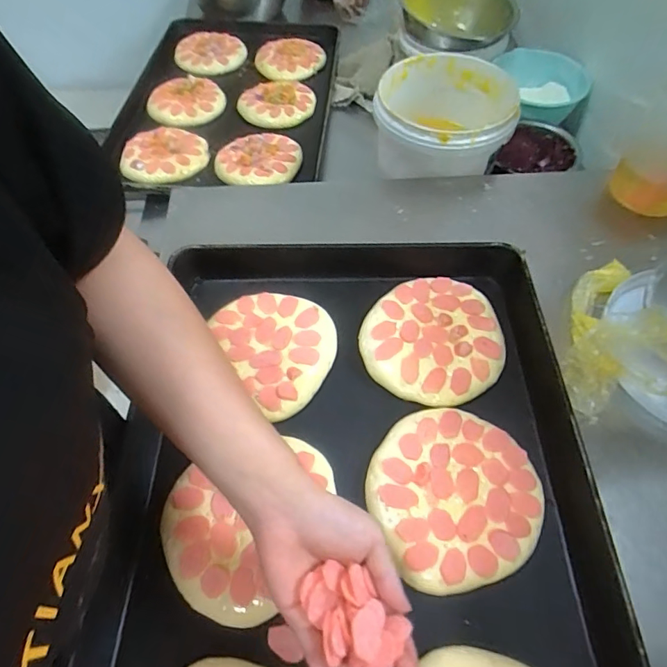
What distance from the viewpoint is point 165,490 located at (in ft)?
1.50

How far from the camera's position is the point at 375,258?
0.55m

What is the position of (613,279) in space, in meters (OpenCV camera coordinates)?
(0.330, -0.064, 0.564)

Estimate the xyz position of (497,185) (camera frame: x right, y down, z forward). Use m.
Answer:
(0.234, -0.212, 0.683)

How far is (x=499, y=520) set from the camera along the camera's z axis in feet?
1.31

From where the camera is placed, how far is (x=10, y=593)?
183 mm

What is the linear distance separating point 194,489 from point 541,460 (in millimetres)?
325

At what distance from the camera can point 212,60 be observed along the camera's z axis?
1.03 meters

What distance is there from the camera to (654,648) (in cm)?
38.6

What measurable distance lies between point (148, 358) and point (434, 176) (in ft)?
1.77

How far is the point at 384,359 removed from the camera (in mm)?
493

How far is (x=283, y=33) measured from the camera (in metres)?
1.09

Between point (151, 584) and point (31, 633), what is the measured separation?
10.16 inches

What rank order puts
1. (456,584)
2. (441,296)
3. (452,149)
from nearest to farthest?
(456,584) < (441,296) < (452,149)

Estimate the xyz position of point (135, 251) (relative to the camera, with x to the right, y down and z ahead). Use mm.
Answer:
(-137, -56, 329)

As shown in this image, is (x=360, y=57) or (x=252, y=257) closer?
(x=252, y=257)

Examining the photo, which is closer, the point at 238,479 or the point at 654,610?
the point at 238,479

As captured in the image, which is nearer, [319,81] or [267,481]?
[267,481]

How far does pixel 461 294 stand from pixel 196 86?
0.73 m

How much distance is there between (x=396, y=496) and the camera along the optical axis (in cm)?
41.8

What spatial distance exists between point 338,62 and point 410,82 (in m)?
0.29

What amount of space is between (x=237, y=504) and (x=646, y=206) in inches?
26.03

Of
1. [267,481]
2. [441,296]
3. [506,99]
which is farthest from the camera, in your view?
[506,99]
